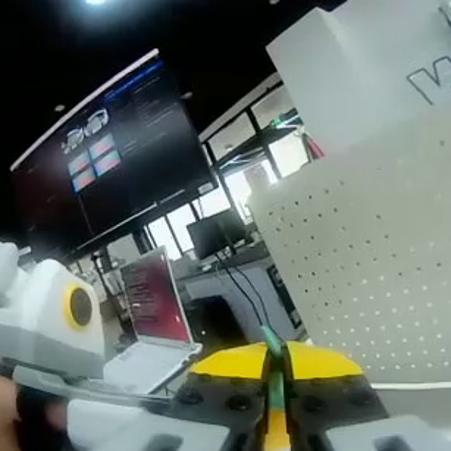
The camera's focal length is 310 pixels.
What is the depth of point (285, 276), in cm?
47.2
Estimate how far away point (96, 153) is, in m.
0.641
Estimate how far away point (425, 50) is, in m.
2.280
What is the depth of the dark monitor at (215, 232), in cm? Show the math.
True size: about 54.1 cm
Edge pixels: (192, 242), (241, 223)
Apparent size = sqrt((241 - 192)^2 + (242 - 223)^2) = 53 px
Depth = focal length * true size / apparent size = 310 * 54.1 / 53 = 316.4 cm
